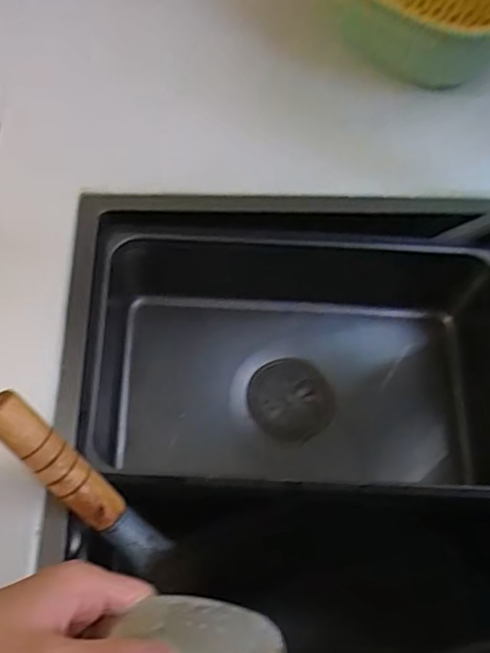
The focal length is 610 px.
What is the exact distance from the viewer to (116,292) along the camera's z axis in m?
0.62

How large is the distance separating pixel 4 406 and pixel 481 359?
474 mm

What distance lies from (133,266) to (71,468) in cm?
24.7

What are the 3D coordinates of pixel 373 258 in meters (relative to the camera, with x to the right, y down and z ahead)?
(0.120, -0.059, 0.616)

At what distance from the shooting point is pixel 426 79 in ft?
2.23

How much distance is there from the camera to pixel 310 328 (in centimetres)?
65.0

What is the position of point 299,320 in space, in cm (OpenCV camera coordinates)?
(5.3, -0.1, 65.0)

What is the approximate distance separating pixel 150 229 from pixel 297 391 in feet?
0.69

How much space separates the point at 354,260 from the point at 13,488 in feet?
1.24

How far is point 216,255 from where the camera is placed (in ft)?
1.99

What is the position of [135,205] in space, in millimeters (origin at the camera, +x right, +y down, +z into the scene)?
(-104, -107, 593)

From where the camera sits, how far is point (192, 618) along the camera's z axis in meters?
0.26

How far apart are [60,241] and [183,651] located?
419 millimetres

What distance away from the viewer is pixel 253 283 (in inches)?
24.90

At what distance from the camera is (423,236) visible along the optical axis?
0.61 m

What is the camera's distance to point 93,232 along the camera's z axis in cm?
58.0

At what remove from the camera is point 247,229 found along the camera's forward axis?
0.60m

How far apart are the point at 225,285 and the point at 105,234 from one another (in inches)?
5.09
